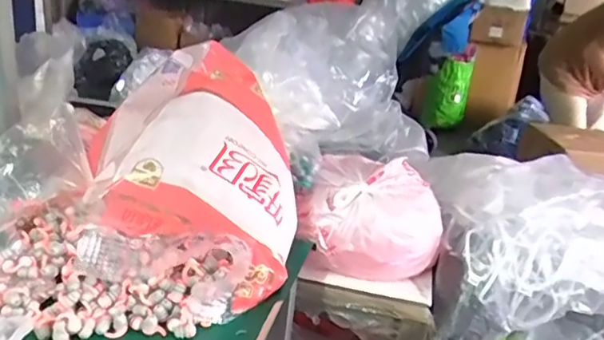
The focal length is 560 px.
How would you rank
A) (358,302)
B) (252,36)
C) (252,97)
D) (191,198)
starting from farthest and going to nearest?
(252,36)
(358,302)
(252,97)
(191,198)

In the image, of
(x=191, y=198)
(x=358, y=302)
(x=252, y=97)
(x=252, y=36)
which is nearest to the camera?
(x=191, y=198)

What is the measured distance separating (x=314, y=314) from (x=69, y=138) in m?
0.42

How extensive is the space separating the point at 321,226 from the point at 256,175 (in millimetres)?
185

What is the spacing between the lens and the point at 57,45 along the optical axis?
870 mm

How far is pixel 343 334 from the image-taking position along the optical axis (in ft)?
2.87

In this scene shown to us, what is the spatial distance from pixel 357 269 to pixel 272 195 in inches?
8.21

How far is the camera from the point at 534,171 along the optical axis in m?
0.87

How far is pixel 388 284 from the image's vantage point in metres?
0.81

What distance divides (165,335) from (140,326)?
0.03m

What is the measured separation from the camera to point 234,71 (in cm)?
75.5

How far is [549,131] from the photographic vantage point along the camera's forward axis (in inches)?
79.57

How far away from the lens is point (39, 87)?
2.821ft

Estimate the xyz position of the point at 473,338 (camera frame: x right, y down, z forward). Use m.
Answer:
(0.237, 0.232, 0.779)

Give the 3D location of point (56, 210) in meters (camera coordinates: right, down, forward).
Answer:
(-0.281, 0.046, 0.644)

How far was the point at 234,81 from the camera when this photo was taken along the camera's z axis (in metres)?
0.74

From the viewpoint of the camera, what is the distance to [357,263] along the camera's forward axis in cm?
79.2

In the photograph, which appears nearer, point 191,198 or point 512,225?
point 191,198

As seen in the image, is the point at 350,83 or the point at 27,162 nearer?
the point at 27,162

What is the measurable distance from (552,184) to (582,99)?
135.9 centimetres

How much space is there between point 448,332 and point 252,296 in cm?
31.7

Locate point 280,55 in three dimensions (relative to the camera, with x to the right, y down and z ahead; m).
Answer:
(-0.042, -0.219, 1.077)

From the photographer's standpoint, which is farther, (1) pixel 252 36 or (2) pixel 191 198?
(1) pixel 252 36
